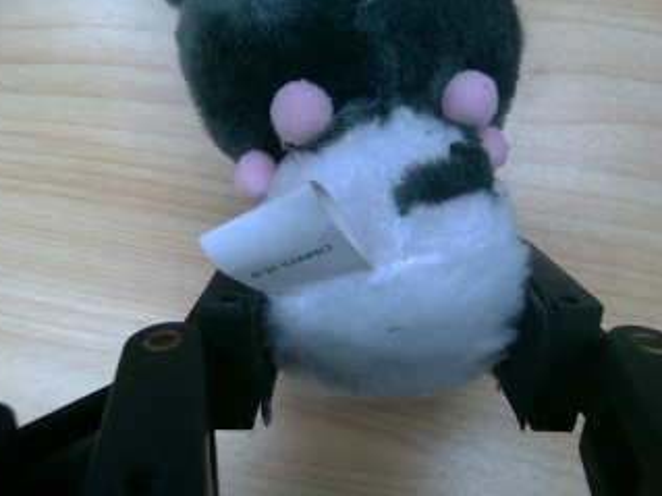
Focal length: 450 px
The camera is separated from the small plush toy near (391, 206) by 6 centimeters.
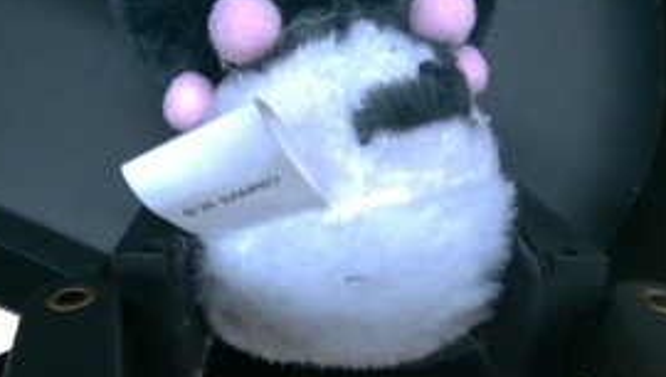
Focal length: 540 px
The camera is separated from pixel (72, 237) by 12 centimeters.
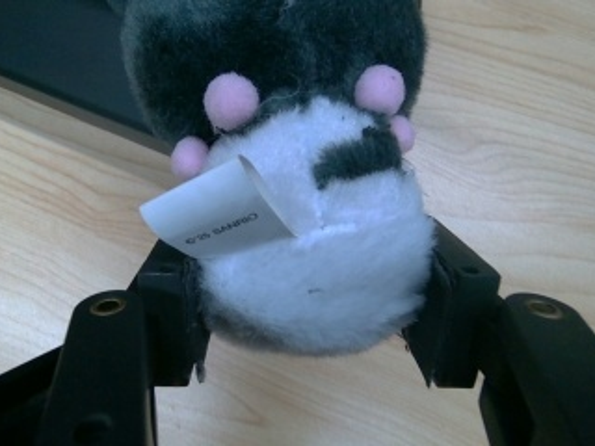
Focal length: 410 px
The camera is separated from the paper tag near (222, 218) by 7 centimeters.
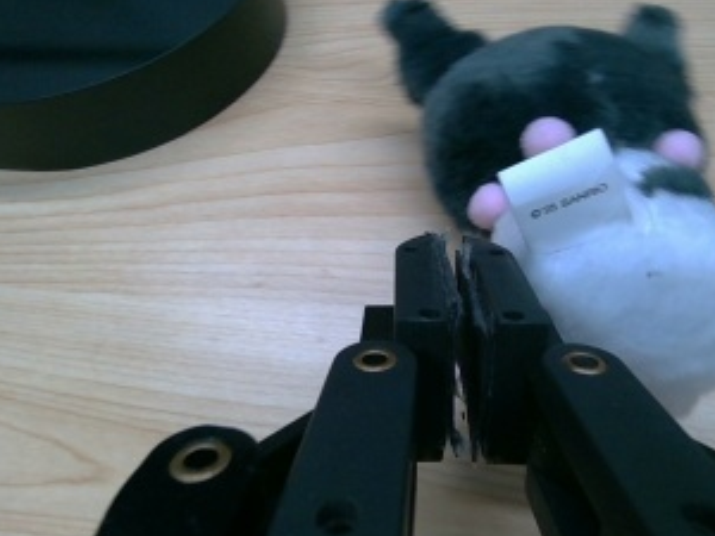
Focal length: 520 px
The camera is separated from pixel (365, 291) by 15 centimeters.
